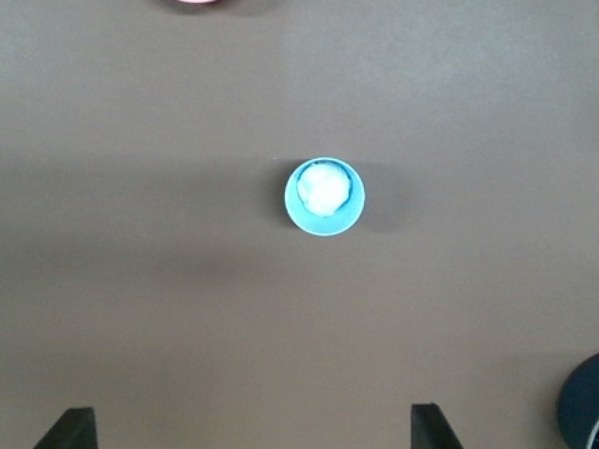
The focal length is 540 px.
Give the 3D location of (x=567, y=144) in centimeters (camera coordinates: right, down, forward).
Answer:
(28.5, -8.5, 57.0)

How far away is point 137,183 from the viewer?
598 mm

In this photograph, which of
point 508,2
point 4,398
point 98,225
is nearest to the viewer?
point 508,2

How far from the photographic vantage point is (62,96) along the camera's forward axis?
22.79 inches

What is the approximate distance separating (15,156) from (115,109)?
130 millimetres

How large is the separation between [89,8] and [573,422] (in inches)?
27.35

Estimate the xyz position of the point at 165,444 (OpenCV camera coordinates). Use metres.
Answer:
(-0.169, 0.277, 0.673)

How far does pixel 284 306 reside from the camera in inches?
24.61

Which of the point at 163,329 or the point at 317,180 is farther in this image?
the point at 163,329

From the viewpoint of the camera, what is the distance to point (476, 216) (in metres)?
0.59

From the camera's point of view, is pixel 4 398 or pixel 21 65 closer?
pixel 21 65

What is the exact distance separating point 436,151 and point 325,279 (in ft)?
0.62

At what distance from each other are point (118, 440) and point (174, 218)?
11.86 inches

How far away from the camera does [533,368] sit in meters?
0.63

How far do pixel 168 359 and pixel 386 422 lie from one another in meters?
0.28

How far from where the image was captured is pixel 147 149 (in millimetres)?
589

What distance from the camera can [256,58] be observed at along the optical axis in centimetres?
56.3

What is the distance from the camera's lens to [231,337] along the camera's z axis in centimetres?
63.6

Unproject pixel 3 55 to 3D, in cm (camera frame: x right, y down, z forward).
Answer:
(-32.2, -18.4, 57.1)

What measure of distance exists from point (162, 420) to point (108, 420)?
69 mm

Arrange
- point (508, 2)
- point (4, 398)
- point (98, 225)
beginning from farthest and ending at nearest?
point (4, 398), point (98, 225), point (508, 2)

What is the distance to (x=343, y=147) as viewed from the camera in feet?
1.91
